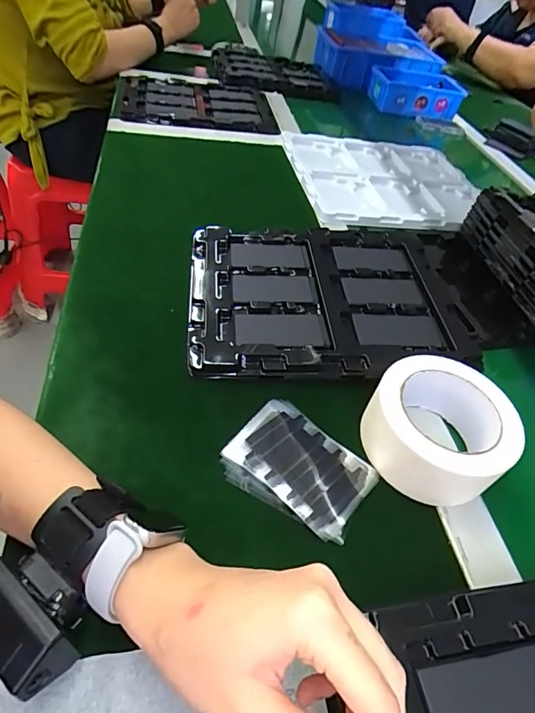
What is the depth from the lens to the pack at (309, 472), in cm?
34.2
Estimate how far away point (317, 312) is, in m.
0.47
